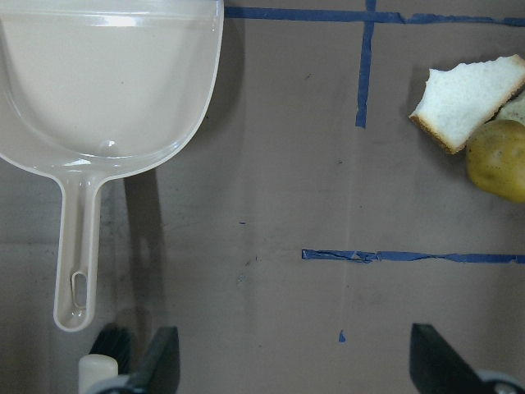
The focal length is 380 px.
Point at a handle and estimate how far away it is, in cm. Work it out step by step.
Position in the image: (75, 289)
Edge pixels: (75, 331), (80, 173)
Size in pixels = sqrt((80 - 75)**2 + (331 - 173)**2) = 158 px
Real size ~ 13.6 cm
Distance = focal length * real size / size in pixels = 380 * 13.6 / 158 = 32.7 cm
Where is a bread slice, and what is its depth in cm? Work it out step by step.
Position in the image: (463, 96)
Edge pixels: (425, 130), (494, 60)
Size in pixels = sqrt((494 - 425)**2 + (130 - 60)**2) = 98 px
Real size ~ 9.1 cm
Distance = focal length * real size / size in pixels = 380 * 9.1 / 98 = 35.3 cm
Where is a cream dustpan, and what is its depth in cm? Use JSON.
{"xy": [107, 82], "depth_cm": 37.2}
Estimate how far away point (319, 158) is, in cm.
38.9
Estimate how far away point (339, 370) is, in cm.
43.1
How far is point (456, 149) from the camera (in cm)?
37.4
